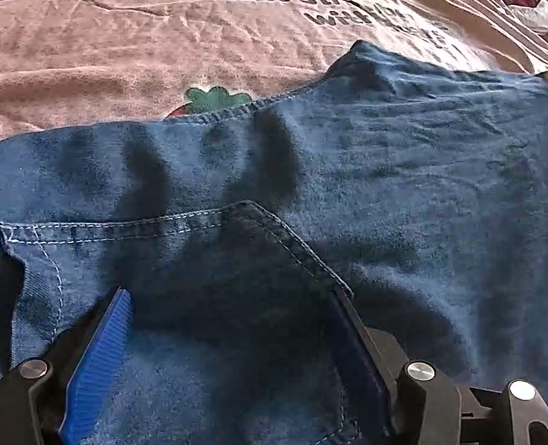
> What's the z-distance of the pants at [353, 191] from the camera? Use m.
0.141 m.
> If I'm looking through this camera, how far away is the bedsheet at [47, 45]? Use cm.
17.3 cm.
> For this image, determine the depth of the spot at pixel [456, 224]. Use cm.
15.2 cm.
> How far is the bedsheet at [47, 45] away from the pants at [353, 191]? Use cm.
18.8 cm.
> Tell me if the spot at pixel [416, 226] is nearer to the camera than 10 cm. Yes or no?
No.
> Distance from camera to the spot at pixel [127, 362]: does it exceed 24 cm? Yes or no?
No.
